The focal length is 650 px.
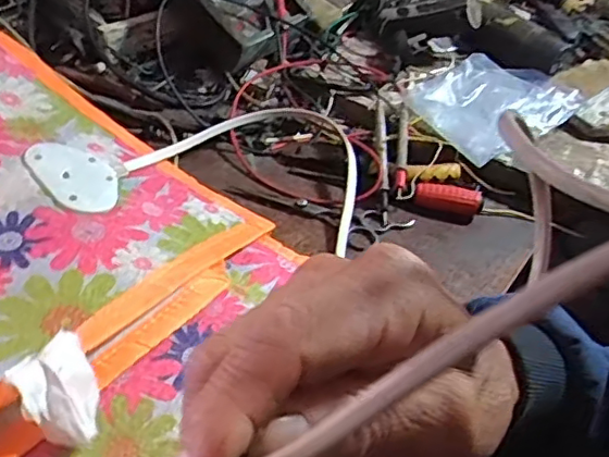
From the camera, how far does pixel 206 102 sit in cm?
65.1

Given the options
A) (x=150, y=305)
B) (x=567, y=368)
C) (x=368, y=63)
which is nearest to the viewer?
(x=567, y=368)

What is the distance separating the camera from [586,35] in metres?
0.751

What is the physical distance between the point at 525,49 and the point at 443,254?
0.989 feet

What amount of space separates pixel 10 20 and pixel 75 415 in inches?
20.31

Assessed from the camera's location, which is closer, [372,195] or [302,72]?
[372,195]

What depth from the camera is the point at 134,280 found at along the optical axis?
41.8 cm

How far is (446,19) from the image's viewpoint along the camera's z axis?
692mm

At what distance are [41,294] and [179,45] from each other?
14.98 inches

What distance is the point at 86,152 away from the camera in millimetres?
508

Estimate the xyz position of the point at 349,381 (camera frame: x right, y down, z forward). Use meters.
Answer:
(0.012, 0.041, 0.174)

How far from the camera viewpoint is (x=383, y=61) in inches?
27.33

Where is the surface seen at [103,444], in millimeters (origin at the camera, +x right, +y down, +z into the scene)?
(-110, 119, 357)

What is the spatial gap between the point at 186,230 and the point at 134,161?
83 mm

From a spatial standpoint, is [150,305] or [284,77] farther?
[284,77]

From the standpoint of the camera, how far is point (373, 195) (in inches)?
22.45

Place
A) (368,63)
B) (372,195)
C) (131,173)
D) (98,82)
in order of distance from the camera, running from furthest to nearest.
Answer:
1. (368,63)
2. (98,82)
3. (372,195)
4. (131,173)

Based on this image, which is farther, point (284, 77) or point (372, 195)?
point (284, 77)

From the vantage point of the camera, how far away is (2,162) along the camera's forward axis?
1.546 feet

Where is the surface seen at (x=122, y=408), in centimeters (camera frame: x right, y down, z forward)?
(-10.5, 10.4, 37.4)

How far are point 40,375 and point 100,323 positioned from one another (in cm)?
5.4

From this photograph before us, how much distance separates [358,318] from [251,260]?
0.323 m

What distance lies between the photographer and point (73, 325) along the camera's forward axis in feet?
1.243
